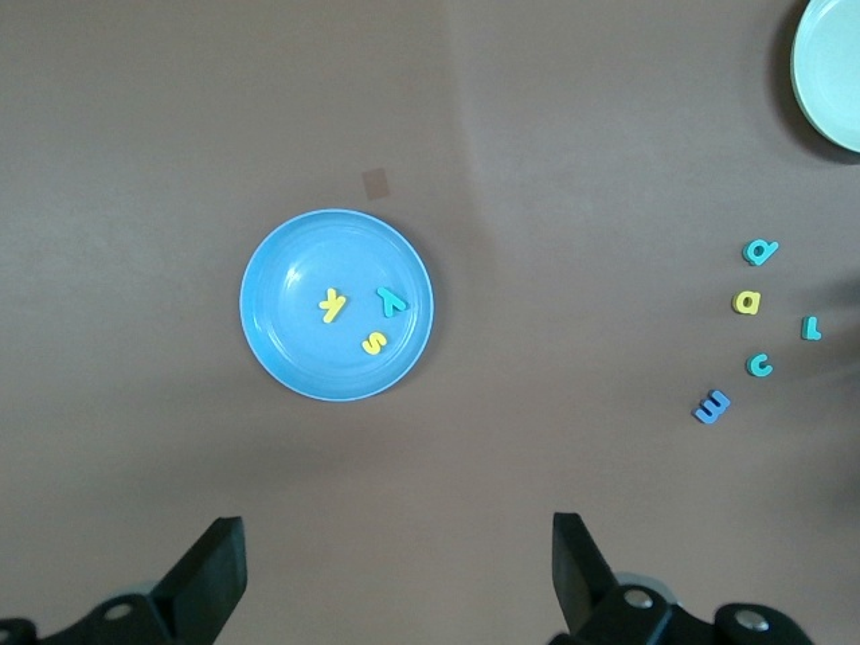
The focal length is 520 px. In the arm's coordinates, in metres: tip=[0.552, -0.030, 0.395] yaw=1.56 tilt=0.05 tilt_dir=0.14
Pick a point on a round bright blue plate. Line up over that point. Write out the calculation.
Round bright blue plate: pixel (339, 305)
Where the gripper would land: (421, 339)
Gap right in the picture ≈ -0.086 m
Gap up in the picture ≈ 0.035 m
Picture right, in the arm's axes = (cos(yaw), sin(yaw)) = (cos(1.56), sin(1.56)) = (0.011, 1.000)
Picture up, in the arm's axes = (-sin(yaw), cos(yaw)) = (-1.000, 0.011)
Move = gap right · picture right + gap up · picture up = -0.086 · (0.011, 1.000) + 0.035 · (-1.000, 0.011) = (-0.036, -0.086) m
Goal = tip + move = (0.552, -0.030) + (-0.036, -0.086) = (0.516, -0.116) m
Distance to move = √((-0.036)² + (-0.086)²) = 0.093 m
Lined up before moving (within 0.02 m)? 0.093 ≥ 0.02, so no
